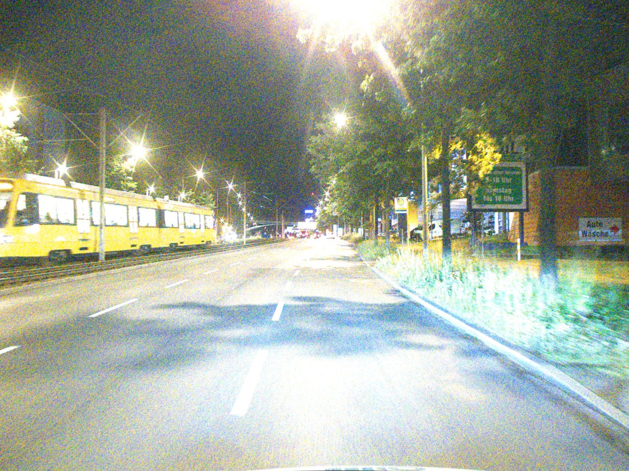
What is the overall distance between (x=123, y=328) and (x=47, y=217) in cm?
1927

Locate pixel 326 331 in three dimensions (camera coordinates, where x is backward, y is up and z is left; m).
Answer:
(-10.16, -1.47, -0.19)

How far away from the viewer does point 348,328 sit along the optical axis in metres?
10.5

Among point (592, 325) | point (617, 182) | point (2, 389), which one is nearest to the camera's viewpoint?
point (2, 389)

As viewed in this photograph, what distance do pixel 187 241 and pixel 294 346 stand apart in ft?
143

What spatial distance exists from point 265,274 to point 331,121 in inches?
717

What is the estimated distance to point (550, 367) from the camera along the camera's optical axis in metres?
6.93

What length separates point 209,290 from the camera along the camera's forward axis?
55.7ft

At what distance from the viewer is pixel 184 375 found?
698 cm

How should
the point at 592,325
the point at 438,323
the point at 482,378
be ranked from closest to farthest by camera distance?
the point at 482,378, the point at 592,325, the point at 438,323

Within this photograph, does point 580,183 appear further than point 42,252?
Yes

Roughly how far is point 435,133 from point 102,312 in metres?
12.4

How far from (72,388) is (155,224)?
3811 centimetres

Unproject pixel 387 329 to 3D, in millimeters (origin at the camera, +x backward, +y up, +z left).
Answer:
(-10453, -1475, -1215)

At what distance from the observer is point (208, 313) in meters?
12.3

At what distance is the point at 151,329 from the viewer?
1032 centimetres

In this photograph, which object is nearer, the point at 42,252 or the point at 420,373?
the point at 420,373

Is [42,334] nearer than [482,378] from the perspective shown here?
No

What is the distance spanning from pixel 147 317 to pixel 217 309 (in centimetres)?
163

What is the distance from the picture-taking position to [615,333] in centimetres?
812

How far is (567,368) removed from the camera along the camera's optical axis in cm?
679

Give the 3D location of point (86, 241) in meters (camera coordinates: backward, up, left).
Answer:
(-31.54, -0.27, 11.11)

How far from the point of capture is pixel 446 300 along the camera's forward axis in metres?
13.0
